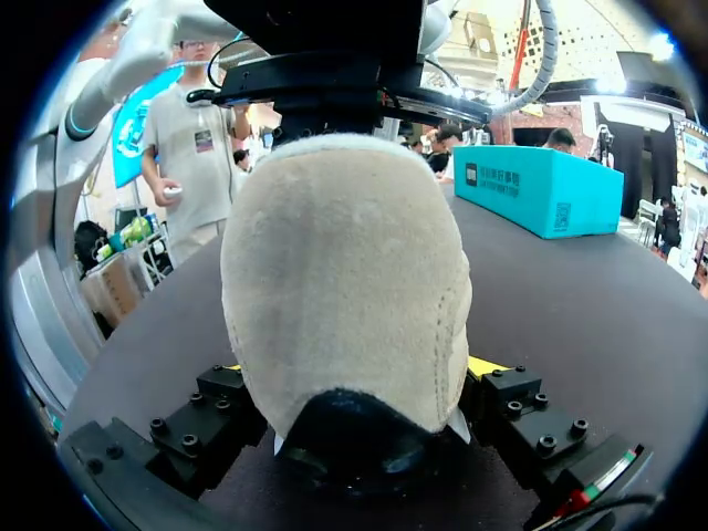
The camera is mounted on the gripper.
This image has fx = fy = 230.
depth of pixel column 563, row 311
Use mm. 150 mm from the camera.
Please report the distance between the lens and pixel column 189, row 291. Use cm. It's roughly 24.7 cm from the lens.
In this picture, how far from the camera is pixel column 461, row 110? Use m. Maybe 0.075 m.
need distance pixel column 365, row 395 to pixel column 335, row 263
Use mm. About 30 mm apart.
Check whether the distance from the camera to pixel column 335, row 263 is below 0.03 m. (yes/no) no
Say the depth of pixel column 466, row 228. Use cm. Close to 34.7 cm.
